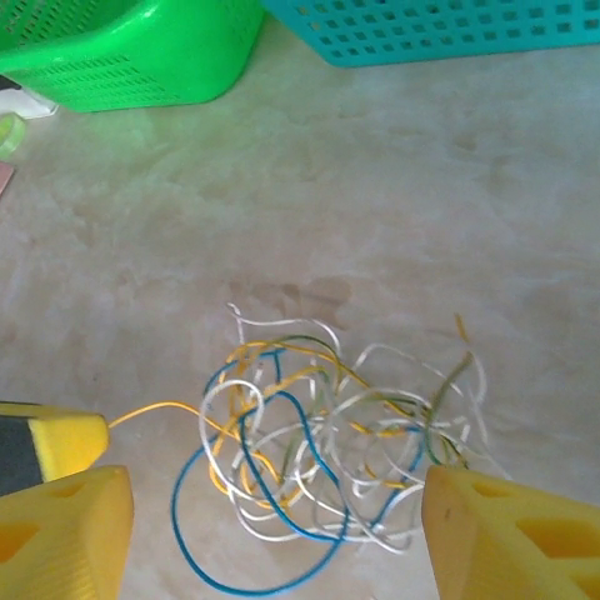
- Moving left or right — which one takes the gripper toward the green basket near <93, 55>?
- Left.
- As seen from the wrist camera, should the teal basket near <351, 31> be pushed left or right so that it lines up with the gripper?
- Left.
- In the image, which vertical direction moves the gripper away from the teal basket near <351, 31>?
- Down.
